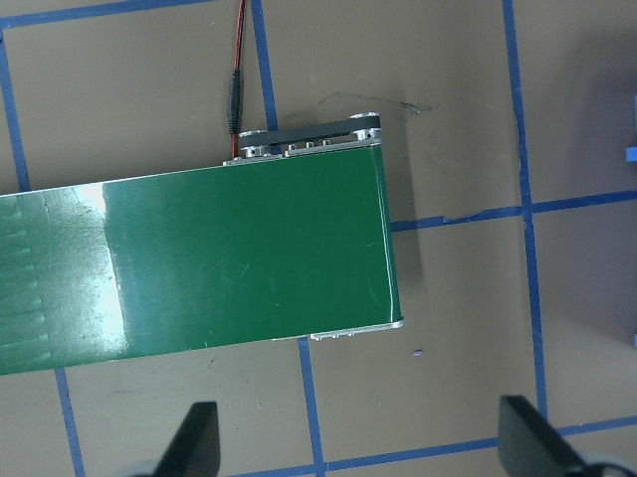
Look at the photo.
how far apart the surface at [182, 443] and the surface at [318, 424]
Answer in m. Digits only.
0.384
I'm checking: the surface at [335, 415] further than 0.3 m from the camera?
yes
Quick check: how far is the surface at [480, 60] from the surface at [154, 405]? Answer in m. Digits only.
0.470
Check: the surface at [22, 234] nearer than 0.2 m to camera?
no
